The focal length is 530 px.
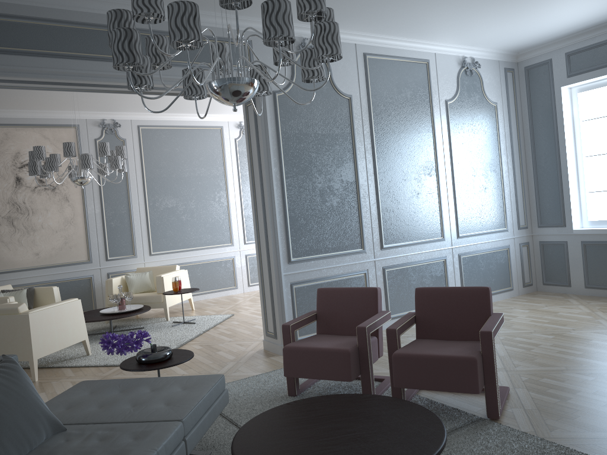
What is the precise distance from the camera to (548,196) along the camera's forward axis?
19.3ft

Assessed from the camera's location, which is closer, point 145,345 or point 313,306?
point 313,306

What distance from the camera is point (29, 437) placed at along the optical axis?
1921 millimetres

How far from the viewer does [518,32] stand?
5232mm

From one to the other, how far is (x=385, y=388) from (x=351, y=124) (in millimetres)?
2438

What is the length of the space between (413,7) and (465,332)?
269cm

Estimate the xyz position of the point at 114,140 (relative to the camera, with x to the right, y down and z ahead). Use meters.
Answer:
(-2.59, -1.06, 7.20)

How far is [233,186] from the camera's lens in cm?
812

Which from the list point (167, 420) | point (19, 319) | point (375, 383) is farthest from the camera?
point (19, 319)

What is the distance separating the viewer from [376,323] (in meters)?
3.20

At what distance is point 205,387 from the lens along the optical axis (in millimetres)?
2497

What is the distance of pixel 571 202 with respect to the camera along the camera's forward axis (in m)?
5.68

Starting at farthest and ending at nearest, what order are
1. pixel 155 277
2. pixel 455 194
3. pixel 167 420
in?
pixel 155 277 > pixel 455 194 > pixel 167 420

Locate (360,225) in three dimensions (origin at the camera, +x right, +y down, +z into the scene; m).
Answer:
(0.51, 0.06, 4.78)

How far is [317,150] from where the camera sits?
180 inches

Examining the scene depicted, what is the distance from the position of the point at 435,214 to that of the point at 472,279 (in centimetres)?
85

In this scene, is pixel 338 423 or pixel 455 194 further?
pixel 455 194

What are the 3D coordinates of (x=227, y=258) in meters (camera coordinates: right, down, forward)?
(-1.16, 0.60, 8.00)

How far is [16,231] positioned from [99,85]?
12.1 feet

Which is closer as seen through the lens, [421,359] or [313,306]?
[421,359]

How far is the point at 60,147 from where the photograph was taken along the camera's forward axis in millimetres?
6833

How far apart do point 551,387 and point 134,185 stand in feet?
19.3

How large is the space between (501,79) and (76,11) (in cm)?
444
